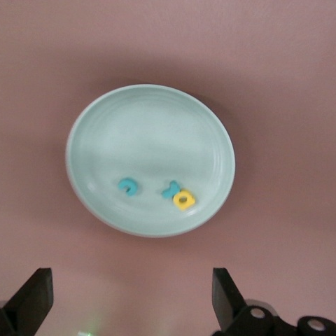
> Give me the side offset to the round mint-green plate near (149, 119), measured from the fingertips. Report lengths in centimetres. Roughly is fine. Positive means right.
+1
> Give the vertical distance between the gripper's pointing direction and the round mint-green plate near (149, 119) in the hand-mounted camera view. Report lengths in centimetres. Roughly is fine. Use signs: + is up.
+11
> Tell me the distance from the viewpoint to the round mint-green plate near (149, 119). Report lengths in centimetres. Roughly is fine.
32
